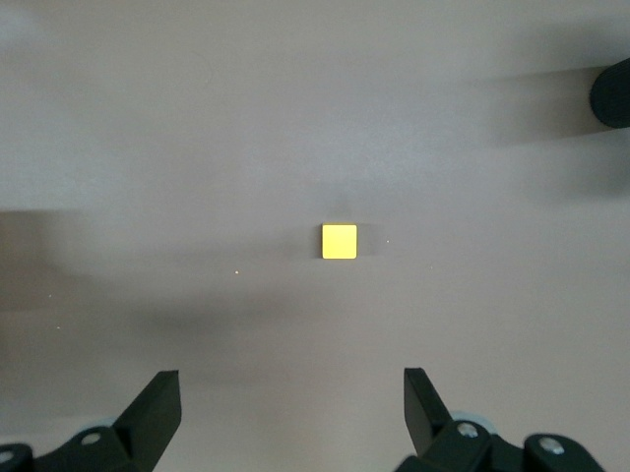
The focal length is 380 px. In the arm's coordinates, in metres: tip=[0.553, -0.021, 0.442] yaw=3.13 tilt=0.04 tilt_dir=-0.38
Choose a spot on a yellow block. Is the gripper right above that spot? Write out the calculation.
Yellow block: pixel (338, 235)
Spot straight below the gripper: (317, 246)
Gap right in the image ≈ 0.032 m
Gap up in the image ≈ 0.020 m
Image right, in the arm's axes = (cos(yaw), sin(yaw)) = (cos(3.13), sin(3.13)) = (-1.000, 0.012)
Image up, in the arm's axes = (-sin(yaw), cos(yaw)) = (-0.012, -1.000)
Move = gap right × image right + gap up × image up = 0.032 × (-1.000, 0.012) + 0.020 × (-0.012, -1.000) = (-0.032, -0.020) m
New position = tip + move = (0.553, -0.021) + (-0.032, -0.020) = (0.521, -0.041) m
Length of the move = √((-0.032)² + (-0.020)²) = 0.038 m
Lined up (within 0.02 m)? 0.038 ≥ 0.02, so no
